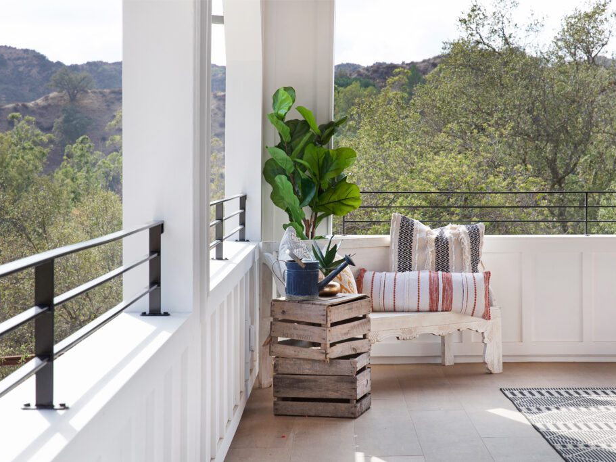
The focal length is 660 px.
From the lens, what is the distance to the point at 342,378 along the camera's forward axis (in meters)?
3.24

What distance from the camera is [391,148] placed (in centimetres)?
720

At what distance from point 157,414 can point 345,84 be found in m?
5.99

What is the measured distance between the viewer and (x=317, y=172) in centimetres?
388

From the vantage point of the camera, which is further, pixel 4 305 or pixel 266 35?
pixel 4 305

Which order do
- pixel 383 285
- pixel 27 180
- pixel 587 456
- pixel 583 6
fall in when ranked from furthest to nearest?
pixel 27 180, pixel 583 6, pixel 383 285, pixel 587 456

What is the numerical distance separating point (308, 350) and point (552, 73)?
17.3 feet

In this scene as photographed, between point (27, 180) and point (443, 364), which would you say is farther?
point (27, 180)

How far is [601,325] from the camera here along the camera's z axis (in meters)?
4.41

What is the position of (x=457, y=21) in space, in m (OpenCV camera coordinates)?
(1.61, -2.26, 7.14)

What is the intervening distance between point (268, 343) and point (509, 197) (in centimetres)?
463

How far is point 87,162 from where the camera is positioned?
8714 mm

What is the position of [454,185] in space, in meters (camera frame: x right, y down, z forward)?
(1.62, -0.50, 7.34)

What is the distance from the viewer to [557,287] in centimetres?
441

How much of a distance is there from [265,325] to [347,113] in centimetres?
392

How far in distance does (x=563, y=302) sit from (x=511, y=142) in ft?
11.1

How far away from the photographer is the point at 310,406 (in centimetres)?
329

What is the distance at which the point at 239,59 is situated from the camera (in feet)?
13.3

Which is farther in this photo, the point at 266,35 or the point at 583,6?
the point at 583,6

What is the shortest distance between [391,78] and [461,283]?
3.85 metres

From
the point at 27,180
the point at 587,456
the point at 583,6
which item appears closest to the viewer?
the point at 587,456

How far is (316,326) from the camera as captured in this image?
10.6 ft

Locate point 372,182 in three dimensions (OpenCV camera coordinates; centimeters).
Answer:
(69, -52, 714)
